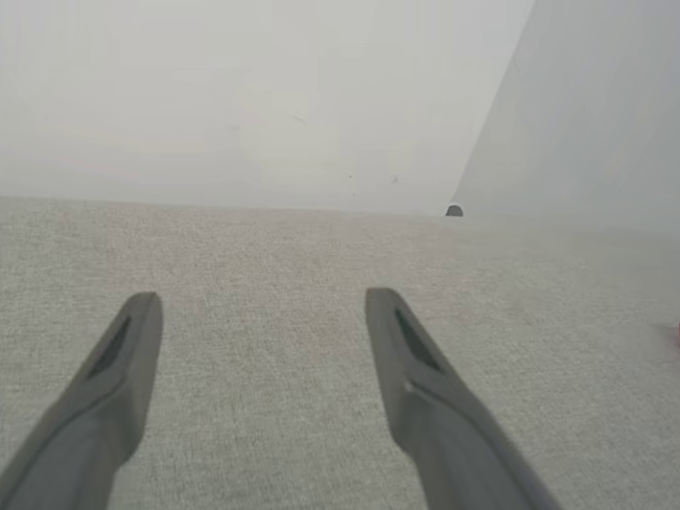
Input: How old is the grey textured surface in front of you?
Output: Can't tell from the photo.
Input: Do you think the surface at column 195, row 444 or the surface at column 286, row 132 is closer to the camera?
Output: surface at column 195, row 444
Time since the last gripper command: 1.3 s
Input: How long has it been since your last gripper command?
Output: It has been 1.3 s since my last gripper command.
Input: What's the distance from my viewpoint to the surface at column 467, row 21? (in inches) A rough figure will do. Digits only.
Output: 24
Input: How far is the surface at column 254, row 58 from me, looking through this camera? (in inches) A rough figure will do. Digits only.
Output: 21
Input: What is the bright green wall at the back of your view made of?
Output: The wall at the back isn't bright green; it's a pale whitish grey, and I can't tell what it's made of.
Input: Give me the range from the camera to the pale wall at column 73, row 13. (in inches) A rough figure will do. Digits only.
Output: 17
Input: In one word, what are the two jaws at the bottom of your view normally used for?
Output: Gripping
